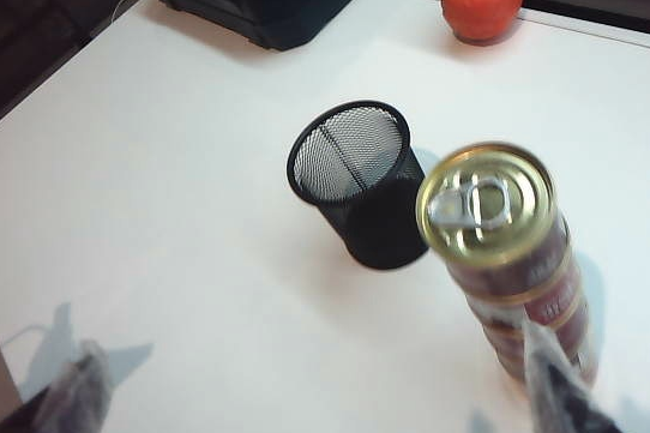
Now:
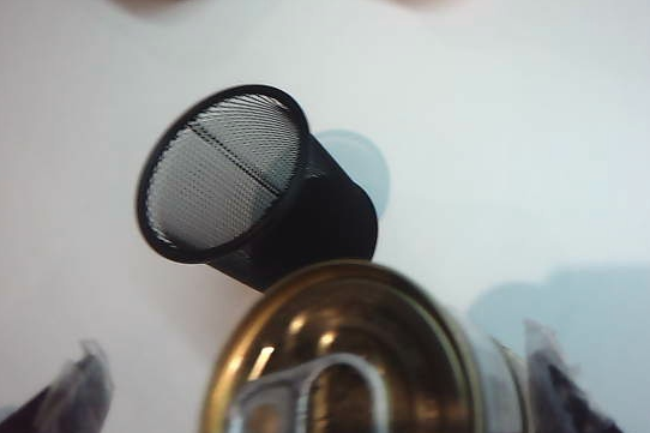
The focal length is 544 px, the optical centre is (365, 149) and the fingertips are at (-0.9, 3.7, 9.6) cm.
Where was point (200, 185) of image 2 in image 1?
[320, 169]
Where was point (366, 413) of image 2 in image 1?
[501, 199]
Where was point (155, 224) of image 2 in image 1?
[297, 180]
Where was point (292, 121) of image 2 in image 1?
[396, 130]
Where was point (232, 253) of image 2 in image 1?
[339, 208]
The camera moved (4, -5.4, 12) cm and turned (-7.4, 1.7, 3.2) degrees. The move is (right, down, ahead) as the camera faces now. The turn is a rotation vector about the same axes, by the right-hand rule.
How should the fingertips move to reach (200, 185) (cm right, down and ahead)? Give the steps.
Same point in image 1: (320, 169)
Lens distortion: small
Without the rotation = (320, 169) rotated by (7.4, -1.7, -3.2) degrees = (303, 102)
Parallax in x = 303 − 200 = 103 px
Pixels from centre = 303 − 365 = -62 px
Depth = (focal length × move right − pixels from centre × move ahead) ÷ parallax = (544 × 4 − (-62) × 12) ÷ 103 = (2176 − (-744)) ÷ 103 = 2920 ÷ 103 = 28.3 cm
Right of the camera = (x − centre x) × depth ÷ focal length = (200 − 365) × 28.3 ÷ 544 = -8.6 cm
Down from the camera = (y − centre y) × depth ÷ focal length = (185 − 149) × 28.3 ÷ 544 = 1.9 cm
From the fingertips = (right, down, depth) − fingertips = (-8.6, 1.9, 28.3) − (-0.9, 3.7, 9.6) = (-7.7, -1.8, 18.7) cm
Between the fingers? no
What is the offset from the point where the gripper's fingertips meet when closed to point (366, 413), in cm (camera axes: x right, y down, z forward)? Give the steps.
Same point in image 1: (501, 199)
Lens distortion: small
Without the rotation = (501, 199) rotated by (7.4, -1.7, -3.2) degrees = (484, 121)
Parallax in y = 121 − 413 = -292 px
Pixels from centre = 121 − 149 = -28 px
Depth = (focal length × move down − pixels from centre × move ahead) ÷ parallax = (544 × (-5.4) − (-28) × 12) ÷ (-292) = (-2937.6 − (-336)) ÷ (-292) = -2601.6 ÷ (-292) = 8.9 cm
Right of the camera = (x − centre x) × depth ÷ focal length = (366 − 365) × 8.9 ÷ 544 = 0.0 cm
Down from the camera = (y − centre y) × depth ÷ focal length = (413 − 149) × 8.9 ÷ 544 = 4.3 cm
From the fingertips = (right, down, depth) − fingertips = (0.0, 4.3, 8.9) − (-0.9, 3.7, 9.6) = (0.9, 0.6, -0.7) cm
Between the fingers? yes
